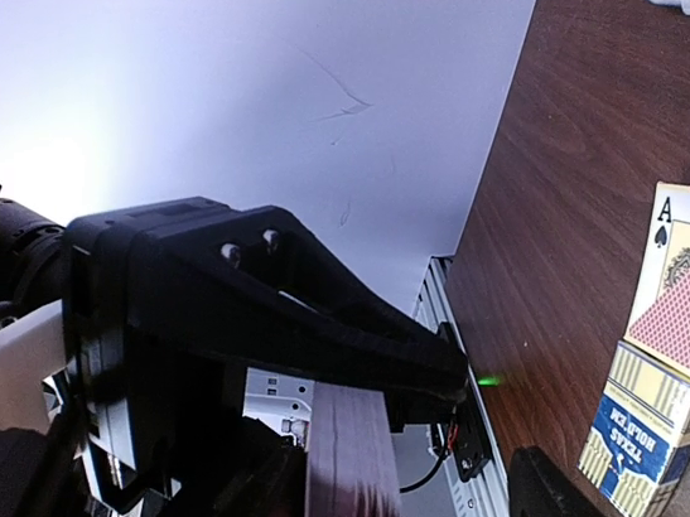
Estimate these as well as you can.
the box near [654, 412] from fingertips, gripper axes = 129 millimeters right, then 69 millimeters down, then 73 millimeters forward
